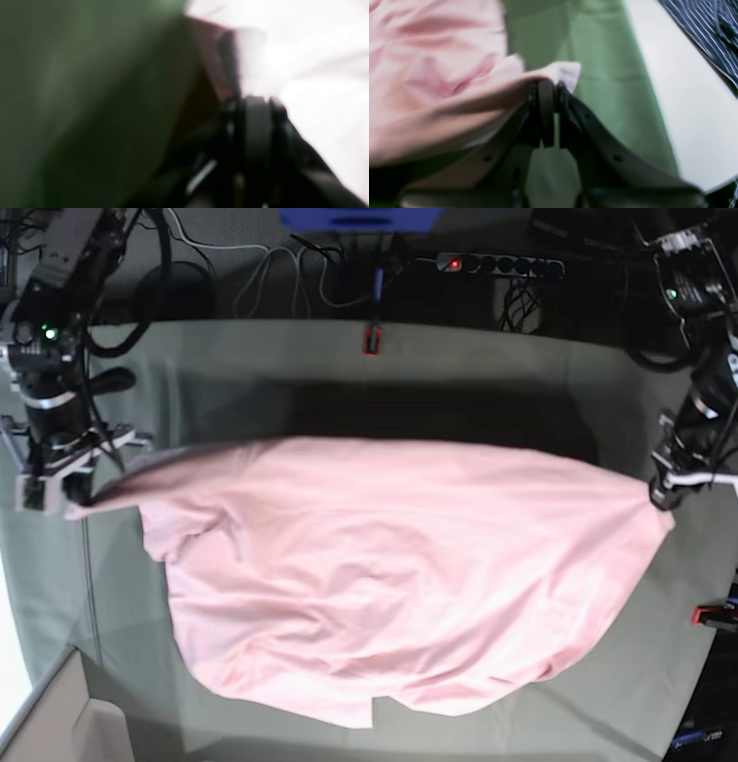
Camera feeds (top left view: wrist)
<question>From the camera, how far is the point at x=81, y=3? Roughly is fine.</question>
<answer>~25 centimeters</answer>
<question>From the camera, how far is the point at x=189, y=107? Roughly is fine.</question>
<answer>~26 centimeters</answer>
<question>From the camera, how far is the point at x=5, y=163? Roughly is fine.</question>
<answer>~21 centimeters</answer>
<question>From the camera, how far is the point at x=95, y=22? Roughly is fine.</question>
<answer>~25 centimeters</answer>
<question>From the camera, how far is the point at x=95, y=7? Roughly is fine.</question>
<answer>~25 centimeters</answer>
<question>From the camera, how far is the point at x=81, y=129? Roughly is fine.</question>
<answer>~23 centimeters</answer>
